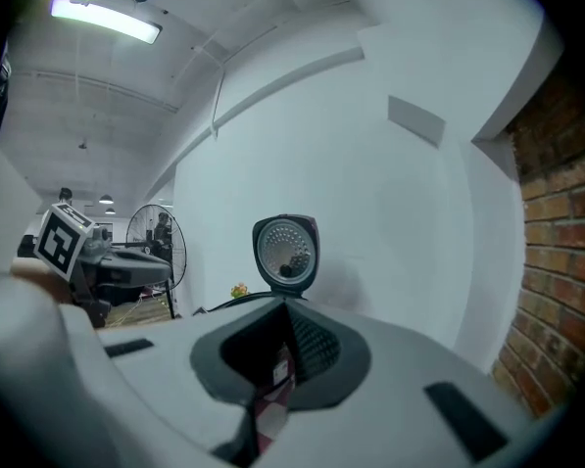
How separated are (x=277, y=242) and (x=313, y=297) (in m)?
0.330

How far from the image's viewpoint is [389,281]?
0.501 metres

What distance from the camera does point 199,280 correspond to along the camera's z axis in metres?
1.179

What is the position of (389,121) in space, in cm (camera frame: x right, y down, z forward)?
(41.2, -46.6, 46.5)

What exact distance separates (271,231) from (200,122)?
157.3 centimetres

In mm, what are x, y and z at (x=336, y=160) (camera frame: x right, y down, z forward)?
(195, -322, 592)

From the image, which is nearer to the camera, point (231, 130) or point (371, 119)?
point (371, 119)

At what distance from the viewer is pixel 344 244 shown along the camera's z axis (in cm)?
58.9

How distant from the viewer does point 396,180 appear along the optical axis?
0.480m

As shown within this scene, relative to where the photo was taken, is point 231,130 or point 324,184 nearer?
point 324,184

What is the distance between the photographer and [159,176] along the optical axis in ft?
6.122

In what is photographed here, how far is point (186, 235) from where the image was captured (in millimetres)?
1295

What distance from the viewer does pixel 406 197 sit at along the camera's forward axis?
0.466m

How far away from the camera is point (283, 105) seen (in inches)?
28.17

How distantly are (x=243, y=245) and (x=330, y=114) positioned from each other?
864mm

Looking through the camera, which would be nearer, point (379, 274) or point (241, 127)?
point (379, 274)

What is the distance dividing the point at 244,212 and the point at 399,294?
0.877 metres

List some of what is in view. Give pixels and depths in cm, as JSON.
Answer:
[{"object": "lid", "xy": [286, 254], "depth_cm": 51.7}]
